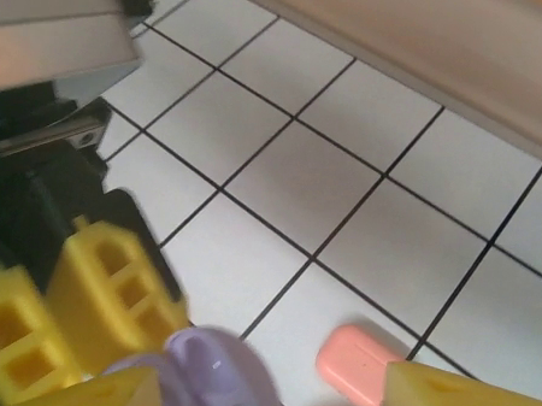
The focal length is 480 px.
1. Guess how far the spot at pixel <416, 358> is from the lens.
around 334mm
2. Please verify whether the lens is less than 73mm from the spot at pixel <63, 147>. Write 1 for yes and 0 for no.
0
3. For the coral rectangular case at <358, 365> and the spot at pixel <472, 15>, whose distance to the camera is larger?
the spot at pixel <472, 15>
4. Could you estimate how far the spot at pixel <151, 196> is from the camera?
around 405mm
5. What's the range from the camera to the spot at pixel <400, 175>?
around 411mm
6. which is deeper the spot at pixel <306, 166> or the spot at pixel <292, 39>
the spot at pixel <292, 39>
